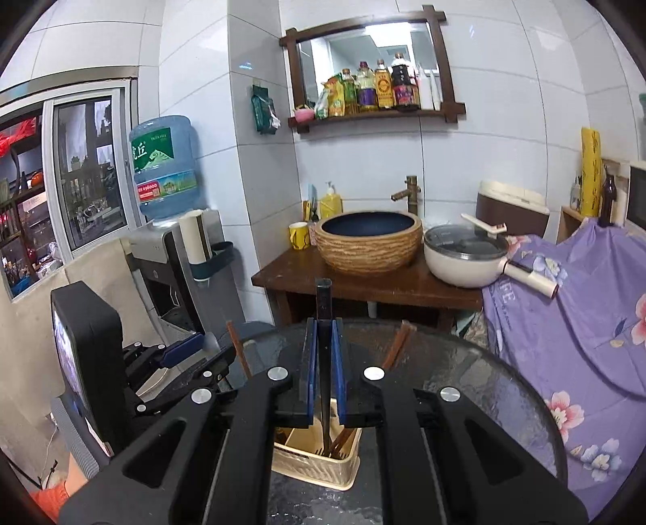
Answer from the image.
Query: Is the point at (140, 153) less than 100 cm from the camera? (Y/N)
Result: Y
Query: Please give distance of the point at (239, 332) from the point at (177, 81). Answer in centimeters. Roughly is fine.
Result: 118 cm
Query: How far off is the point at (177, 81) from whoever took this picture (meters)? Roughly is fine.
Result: 0.75 m
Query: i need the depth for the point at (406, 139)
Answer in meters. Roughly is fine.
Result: 0.91 m
